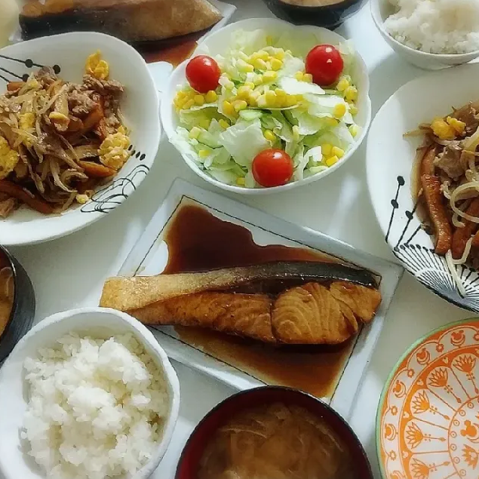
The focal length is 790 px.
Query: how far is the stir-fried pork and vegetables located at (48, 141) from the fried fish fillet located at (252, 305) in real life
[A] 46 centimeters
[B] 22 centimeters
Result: B
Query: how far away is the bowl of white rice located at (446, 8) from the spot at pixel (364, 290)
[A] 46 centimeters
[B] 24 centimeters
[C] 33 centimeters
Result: B
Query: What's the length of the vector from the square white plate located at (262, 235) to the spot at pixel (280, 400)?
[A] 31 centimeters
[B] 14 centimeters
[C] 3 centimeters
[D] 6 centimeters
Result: B
